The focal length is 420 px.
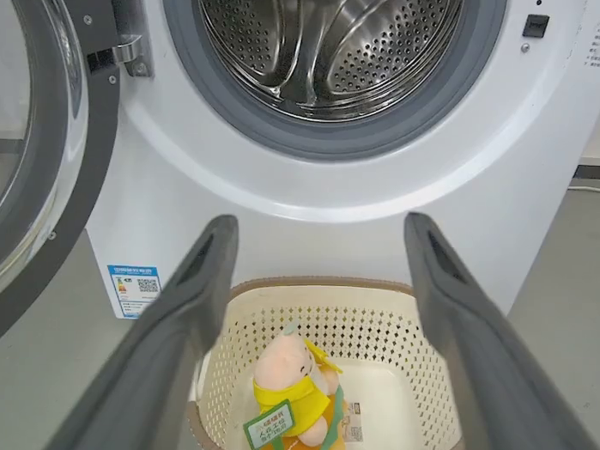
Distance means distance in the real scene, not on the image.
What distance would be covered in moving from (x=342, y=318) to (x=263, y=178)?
0.23 meters

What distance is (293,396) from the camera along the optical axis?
458 millimetres

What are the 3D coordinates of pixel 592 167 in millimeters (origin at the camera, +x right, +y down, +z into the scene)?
(778, -152, 1043)

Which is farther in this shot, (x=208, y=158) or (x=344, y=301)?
(x=344, y=301)

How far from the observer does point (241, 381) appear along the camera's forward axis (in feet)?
1.88

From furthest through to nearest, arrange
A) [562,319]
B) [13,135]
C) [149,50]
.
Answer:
[562,319], [149,50], [13,135]

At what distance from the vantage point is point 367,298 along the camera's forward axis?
1.896 feet

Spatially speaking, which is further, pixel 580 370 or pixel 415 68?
pixel 580 370

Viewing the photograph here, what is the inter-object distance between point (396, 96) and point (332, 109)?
0.255ft

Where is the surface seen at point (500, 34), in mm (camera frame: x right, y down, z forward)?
(207, -198, 409)

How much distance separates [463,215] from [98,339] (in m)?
0.57

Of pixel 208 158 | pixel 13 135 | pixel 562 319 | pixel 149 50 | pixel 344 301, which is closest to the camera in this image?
pixel 13 135

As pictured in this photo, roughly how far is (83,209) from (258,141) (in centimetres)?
19.6

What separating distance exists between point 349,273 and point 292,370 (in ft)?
0.56

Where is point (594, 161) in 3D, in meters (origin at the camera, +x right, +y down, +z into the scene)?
(0.779, -0.168, 1.037)

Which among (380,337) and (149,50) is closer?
(149,50)

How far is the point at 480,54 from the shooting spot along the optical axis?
16.48 inches

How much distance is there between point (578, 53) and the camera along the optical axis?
1.290 feet

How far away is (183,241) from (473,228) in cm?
38.0

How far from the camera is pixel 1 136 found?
0.33 m

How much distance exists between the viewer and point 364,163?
1.652 ft

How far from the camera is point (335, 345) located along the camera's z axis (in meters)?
0.62

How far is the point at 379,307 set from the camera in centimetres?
58.3
